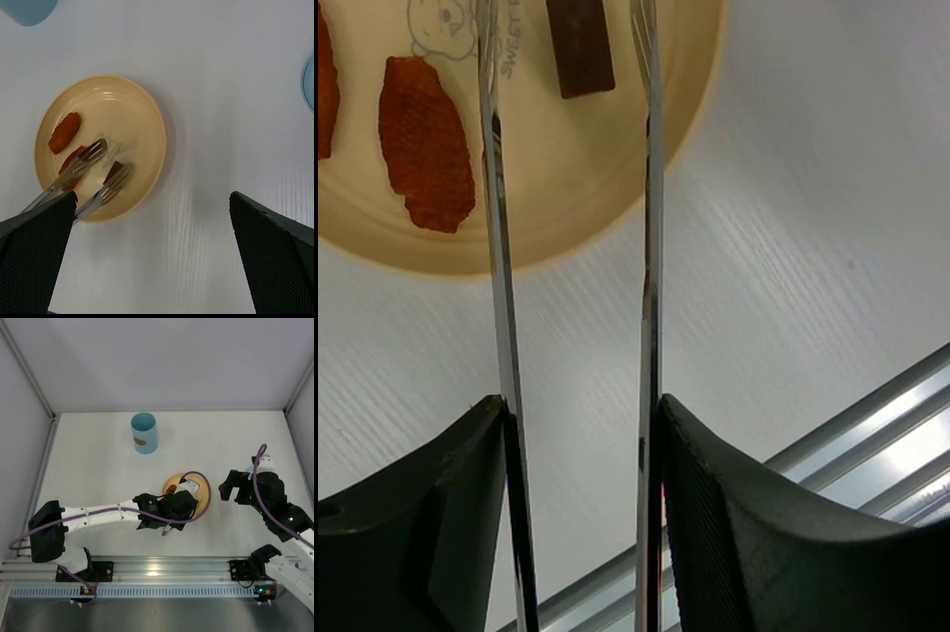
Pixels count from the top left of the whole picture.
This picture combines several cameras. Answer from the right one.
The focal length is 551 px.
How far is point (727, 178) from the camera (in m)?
0.232
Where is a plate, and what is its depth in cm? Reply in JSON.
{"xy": [582, 183], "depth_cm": 22.4}
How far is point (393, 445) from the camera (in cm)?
25.4
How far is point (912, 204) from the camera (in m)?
0.237
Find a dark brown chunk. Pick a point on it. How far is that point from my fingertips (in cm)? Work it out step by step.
Where the fingertips would meet: at (578, 408), depth ≈ 14.9 cm
Dark brown chunk: at (581, 51), depth ≈ 20.1 cm
Ahead = object depth − fingertip depth = 20.1 − 14.9 = 5.2 cm
Right of the fingertips ≈ 0.1 cm
Down from the fingertips ≈ -12.5 cm
Straight-line distance = √(ahead² + right² + down²) = √(5.2² + 0.1² + (-12.5)²) = 13.5 cm
